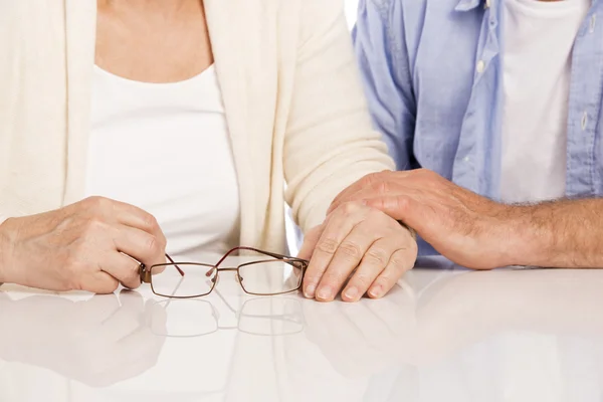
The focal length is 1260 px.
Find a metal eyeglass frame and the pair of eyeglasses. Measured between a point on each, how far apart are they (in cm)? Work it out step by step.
Metal eyeglass frame: pixel (217, 268), depth ~ 97.7 cm
Pair of eyeglasses: pixel (244, 275), depth ~ 107.6 cm
Gap in the image plane ~ 2.0 cm
Depth gap = 107.6 - 97.7 = 9.9 cm
Distance = sqrt(gap in the image plane**2 + depth gap**2) = sqrt(2.0**2 + 9.9**2) = 10.1 cm
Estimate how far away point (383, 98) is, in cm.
157.5
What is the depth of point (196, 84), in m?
1.198
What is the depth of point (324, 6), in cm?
126.3
